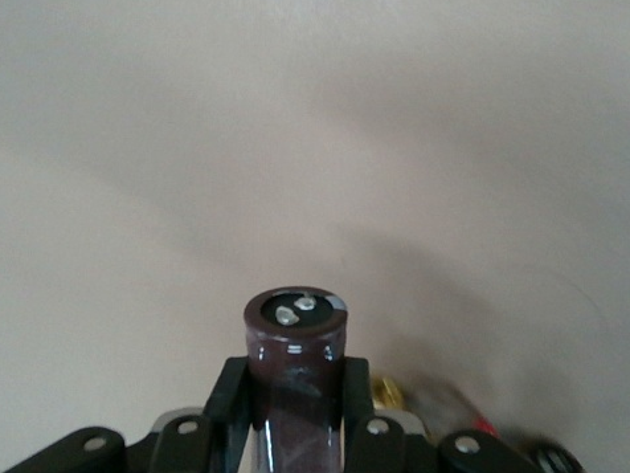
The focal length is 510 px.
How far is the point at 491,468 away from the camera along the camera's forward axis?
0.103 metres

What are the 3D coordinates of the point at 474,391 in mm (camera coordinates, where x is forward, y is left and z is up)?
(270, -84, -81)

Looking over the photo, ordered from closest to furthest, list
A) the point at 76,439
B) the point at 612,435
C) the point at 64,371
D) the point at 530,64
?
the point at 76,439, the point at 530,64, the point at 612,435, the point at 64,371

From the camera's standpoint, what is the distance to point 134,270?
0.289 metres

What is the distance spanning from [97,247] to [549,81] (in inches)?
9.64

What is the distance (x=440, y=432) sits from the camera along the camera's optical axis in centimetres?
28.2

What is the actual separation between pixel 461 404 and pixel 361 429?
0.175 meters

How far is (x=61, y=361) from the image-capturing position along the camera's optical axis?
326 millimetres

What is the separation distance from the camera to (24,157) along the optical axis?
10.95 inches

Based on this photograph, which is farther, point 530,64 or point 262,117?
point 262,117

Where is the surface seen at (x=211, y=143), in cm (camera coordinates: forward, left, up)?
(25.2, 5.1, 4.6)

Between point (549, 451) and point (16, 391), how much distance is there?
326 millimetres

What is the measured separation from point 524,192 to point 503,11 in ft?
0.259

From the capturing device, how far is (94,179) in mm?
274

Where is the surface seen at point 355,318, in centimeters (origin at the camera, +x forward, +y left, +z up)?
(27.0, -2.1, -4.2)

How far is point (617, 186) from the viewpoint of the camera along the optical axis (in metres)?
0.219

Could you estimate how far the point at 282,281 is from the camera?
27.1 cm

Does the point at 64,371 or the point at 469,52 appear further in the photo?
the point at 64,371

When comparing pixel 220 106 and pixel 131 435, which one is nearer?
pixel 220 106

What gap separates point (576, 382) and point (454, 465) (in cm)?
18.3

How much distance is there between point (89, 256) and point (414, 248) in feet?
0.595

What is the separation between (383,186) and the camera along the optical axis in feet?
0.792

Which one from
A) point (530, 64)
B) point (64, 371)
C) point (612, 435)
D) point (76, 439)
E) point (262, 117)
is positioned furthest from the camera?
point (64, 371)
